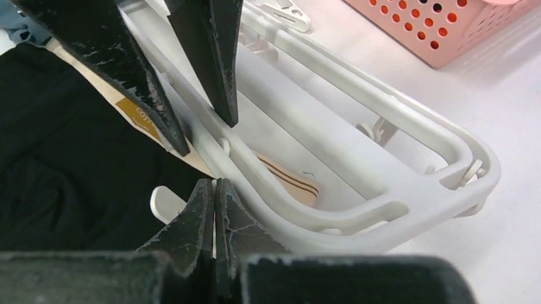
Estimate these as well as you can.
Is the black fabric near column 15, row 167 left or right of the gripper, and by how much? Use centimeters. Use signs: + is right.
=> -15.2
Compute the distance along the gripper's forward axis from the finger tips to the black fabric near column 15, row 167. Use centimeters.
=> 8.1
